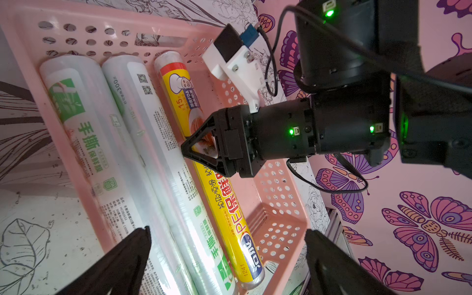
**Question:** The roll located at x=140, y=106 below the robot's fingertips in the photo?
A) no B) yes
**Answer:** A)

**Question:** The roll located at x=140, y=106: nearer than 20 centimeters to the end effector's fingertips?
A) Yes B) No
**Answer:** A)

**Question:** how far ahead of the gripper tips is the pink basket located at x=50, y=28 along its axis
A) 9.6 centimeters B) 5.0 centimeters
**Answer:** A)

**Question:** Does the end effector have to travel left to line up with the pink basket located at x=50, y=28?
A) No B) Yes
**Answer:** B)

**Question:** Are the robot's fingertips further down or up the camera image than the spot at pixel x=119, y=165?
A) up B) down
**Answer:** B)

